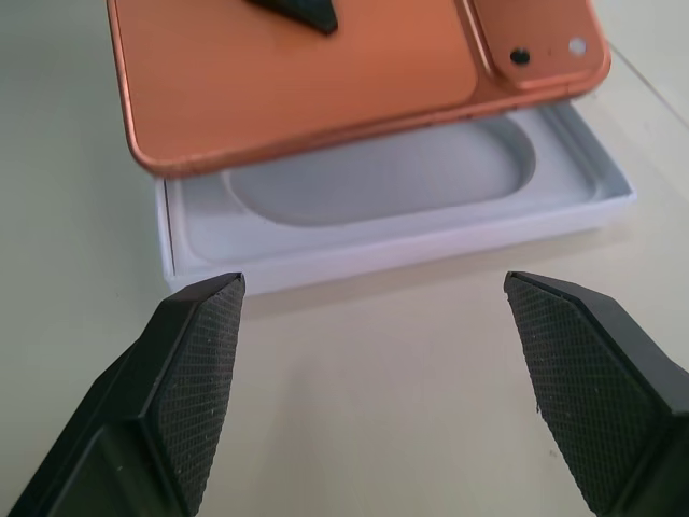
Input: Less than 11 centimetres from the camera: is that where the point at x=603, y=59 is? Answer yes or no.
Output: no
Input: depth from camera for the point at x=573, y=208
In centimetres, please. No need to be exact. Don't use digits.
Output: nineteen centimetres
Input: Okay, the white box at x=430, y=232 versus the point at x=542, y=353: which one's closer to the camera?
Output: the point at x=542, y=353
Input: Depth estimate for the point at x=631, y=366, please. In centimetres, please. No need to be exact. Don't use digits.
Output: six centimetres
Input: From where this photo was taken, how far away is the point at x=514, y=153, in centimetres? No need to be exact. Don't use digits.
Output: twenty-one centimetres
Input: what is distance of the point at x=383, y=126 to the camera
In centimetres, please. No need to be exact. Don't use digits.
Output: fifteen centimetres
